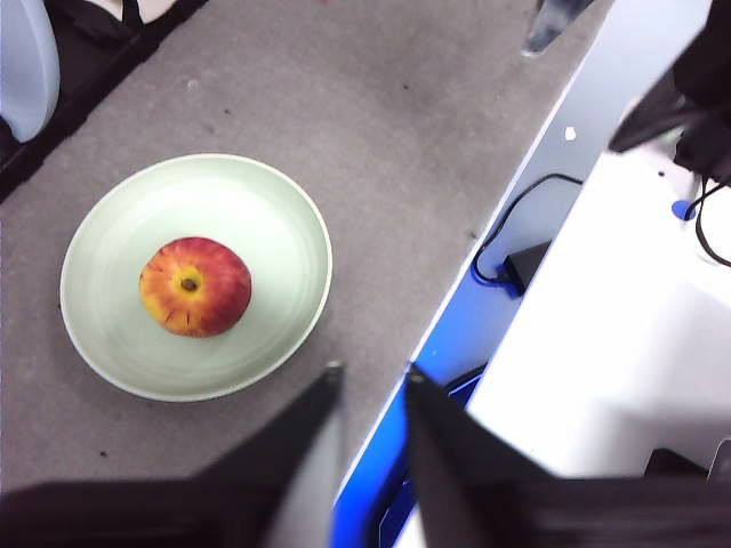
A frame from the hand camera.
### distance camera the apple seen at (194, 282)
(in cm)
around 34.6cm

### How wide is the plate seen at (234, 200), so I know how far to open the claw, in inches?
around 7.7in

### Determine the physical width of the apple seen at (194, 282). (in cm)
around 7.1cm

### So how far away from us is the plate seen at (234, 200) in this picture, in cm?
around 42.6cm

